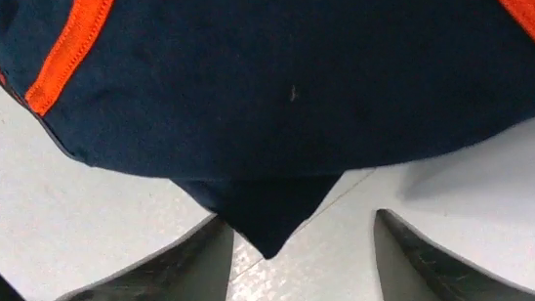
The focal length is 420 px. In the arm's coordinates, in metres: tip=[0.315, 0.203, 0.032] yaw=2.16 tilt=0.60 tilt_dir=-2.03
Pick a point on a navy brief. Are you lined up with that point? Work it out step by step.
Navy brief: pixel (278, 60)
Going straight down, the gripper lands at: (303, 217)
Gap right in the image ≈ -0.006 m
Gap up in the image ≈ 0.054 m
Image right, in the arm's axes = (cos(yaw), sin(yaw)) = (cos(2.16), sin(2.16)) = (-0.556, 0.831)
Image up, in the arm's axes = (-sin(yaw), cos(yaw)) = (-0.831, -0.556)
Move = gap right · image right + gap up · image up = -0.006 · (-0.556, 0.831) + 0.054 · (-0.831, -0.556) = (-0.042, -0.035) m
Target = tip + move = (0.315, 0.203) + (-0.042, -0.035) = (0.273, 0.168) m
Length of the move = √((-0.042)² + (-0.035)²) = 0.055 m
Lined up (within 0.02 m)? 0.055 ≥ 0.02, so no
